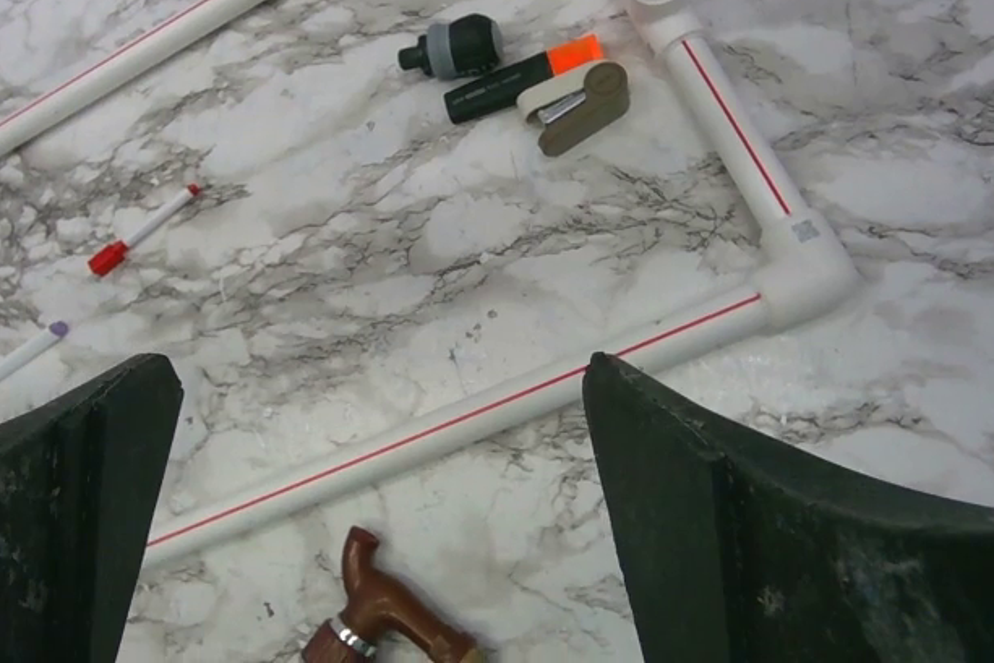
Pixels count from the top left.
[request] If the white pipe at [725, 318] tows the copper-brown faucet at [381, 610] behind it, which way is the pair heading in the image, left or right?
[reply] Right.
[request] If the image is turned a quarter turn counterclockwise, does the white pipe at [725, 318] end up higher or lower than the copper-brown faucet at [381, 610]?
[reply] Higher.
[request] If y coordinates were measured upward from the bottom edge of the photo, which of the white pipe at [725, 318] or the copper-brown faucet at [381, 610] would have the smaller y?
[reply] The copper-brown faucet.
